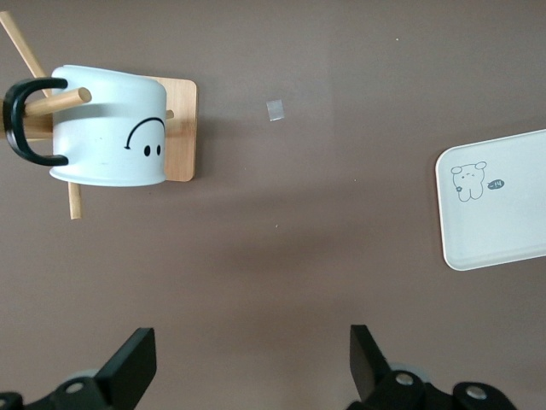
Input: depth check: the point at <500, 207> beyond the point at <90, 120>? Reply YES or NO.
Output: YES.
Input: Where along the depth axis is the point at <182, 136>, counting from the camera, in cm?
Output: 52.8
Input: distance from camera to the point at <182, 336>, in cm?
Output: 60.4
Input: Find the depth of the point at <8, 299>. Give it in cm.
Output: 58.7
Input: Please give distance of the point at <90, 120> from the point at <8, 299>. Give it in cm.
Output: 54.5
Input: What distance is there between the point at <500, 207> and the point at <182, 336>, in cm?
Output: 60.6
Input: Let me know the depth of the point at <371, 315>. Give it in cm.
Output: 59.9
